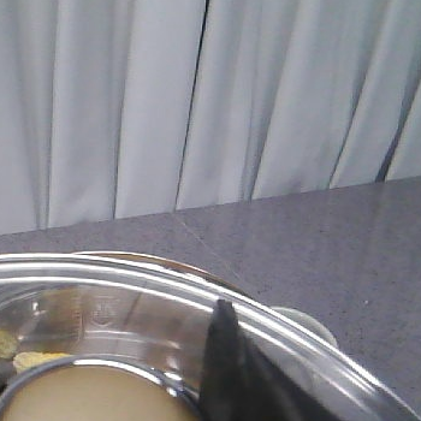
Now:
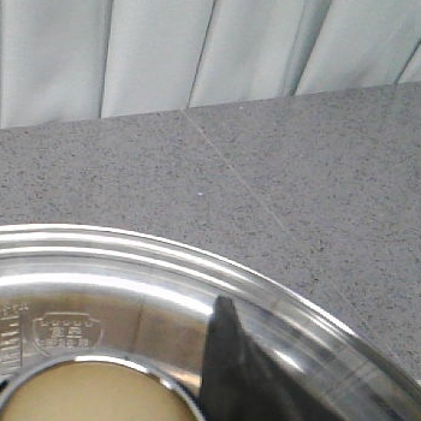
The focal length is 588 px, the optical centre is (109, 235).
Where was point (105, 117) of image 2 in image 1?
[117, 218]
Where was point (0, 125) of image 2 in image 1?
[47, 226]
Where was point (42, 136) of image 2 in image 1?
[75, 232]
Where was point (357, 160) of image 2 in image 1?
[294, 238]
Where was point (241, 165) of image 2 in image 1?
[212, 244]
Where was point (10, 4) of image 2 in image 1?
[55, 149]
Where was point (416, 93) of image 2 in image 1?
[342, 193]
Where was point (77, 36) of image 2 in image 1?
[97, 166]
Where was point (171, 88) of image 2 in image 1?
[161, 197]
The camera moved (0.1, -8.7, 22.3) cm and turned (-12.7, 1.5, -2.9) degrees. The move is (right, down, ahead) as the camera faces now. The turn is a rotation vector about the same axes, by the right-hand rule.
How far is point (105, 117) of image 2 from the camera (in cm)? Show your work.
Same point in image 1: (117, 218)
Lens distortion: small
Without the rotation = (117, 218) rotated by (12.7, -1.5, 2.9) degrees = (106, 85)
Shift in y = 85 - 117 = -32 px
Pixels from centre = 85 - 235 = -150 px
Depth = (focal length * move down - pixels from centre * move ahead) / shift = (588 * (-8.7) - (-150) * 22.3) / (-32) = (-5115.6 - (-3345)) / (-32) = -1770.6 / (-32) = 55.3 cm
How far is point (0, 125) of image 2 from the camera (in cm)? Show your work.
Same point in image 1: (47, 226)
Lens distortion: small
Without the rotation = (47, 226) rotated by (12.7, -1.5, 2.9) degrees = (33, 89)
Shift in y = 89 - 125 = -36 px
Pixels from centre = 89 - 235 = -146 px
Depth = (focal length * move down - pixels from centre * move ahead) / shift = (588 * (-8.7) - (-146) * 22.3) / (-36) = (-5115.6 - (-3255.8)) / (-36) = -1859.8 / (-36) = 51.7 cm
